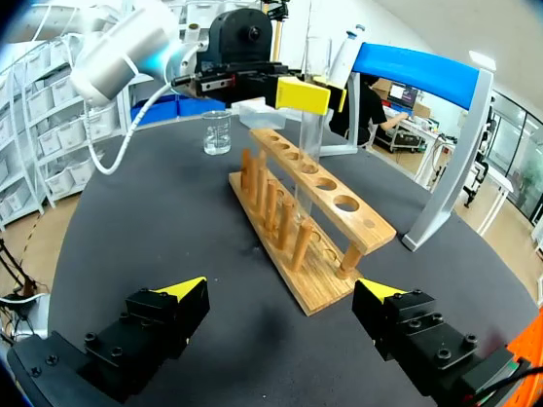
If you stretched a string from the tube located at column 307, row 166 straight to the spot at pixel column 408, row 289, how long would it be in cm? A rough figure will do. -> About 18 cm.
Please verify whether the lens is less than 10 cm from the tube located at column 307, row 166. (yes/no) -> No.
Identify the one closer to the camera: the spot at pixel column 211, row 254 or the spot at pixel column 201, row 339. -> The spot at pixel column 201, row 339.
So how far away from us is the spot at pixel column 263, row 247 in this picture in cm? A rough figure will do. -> About 23 cm.
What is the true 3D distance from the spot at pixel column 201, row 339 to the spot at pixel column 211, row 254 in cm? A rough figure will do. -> About 10 cm.
